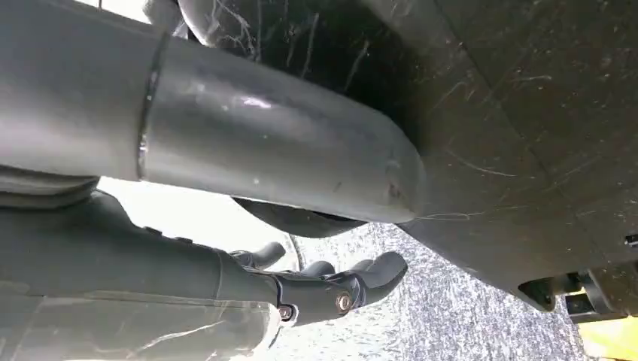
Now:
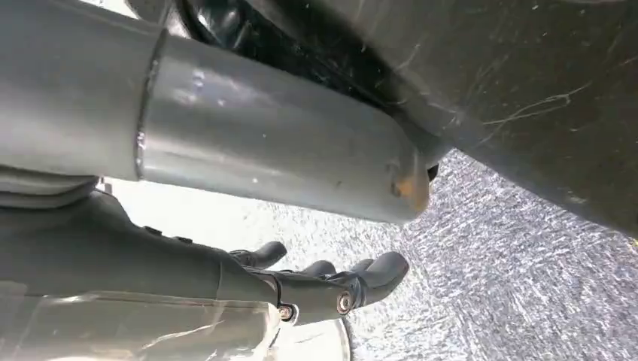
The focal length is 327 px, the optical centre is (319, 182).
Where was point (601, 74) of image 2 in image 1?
[494, 209]
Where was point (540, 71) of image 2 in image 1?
[449, 197]
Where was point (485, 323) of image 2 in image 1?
[419, 299]
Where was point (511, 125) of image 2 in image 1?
[424, 220]
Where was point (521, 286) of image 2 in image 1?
[459, 278]
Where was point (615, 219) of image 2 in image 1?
[500, 285]
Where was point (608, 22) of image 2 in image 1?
[501, 184]
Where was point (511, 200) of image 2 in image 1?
hidden
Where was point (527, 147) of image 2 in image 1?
[435, 235]
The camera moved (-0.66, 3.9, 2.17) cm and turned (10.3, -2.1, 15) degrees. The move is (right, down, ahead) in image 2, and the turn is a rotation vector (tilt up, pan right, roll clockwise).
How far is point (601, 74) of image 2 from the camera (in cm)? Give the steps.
In image 1: (494, 209)
Lens distortion: small
Corrected for the turn = (494, 209) rotated by (-10.3, 2.1, -15) degrees = (522, 220)
Shift in y = 220 - 74 = 146 px
Pixels from centre = 220 - 182 = 38 px
Depth = (focal length * move down - pixels from centre * move ahead) / shift = (327 * 3.9 - 38 * 2.17) / 146 = (1275.3 - 82.46) / 146 = 1192.84 / 146 = 8.2 cm
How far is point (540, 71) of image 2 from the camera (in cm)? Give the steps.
In image 1: (449, 197)
Lens distortion: small
Corrected for the turn = (449, 197) rotated by (-10.3, 2.1, -15) degrees = (472, 220)
Shift in y = 220 - 71 = 149 px
Pixels from centre = 220 - 182 = 38 px
Depth = (focal length * move down - pixels from centre * move ahead) / shift = (327 * 3.9 - 38 * 2.17) / 149 = (1275.3 - 82.46) / 149 = 1192.84 / 149 = 8.0 cm
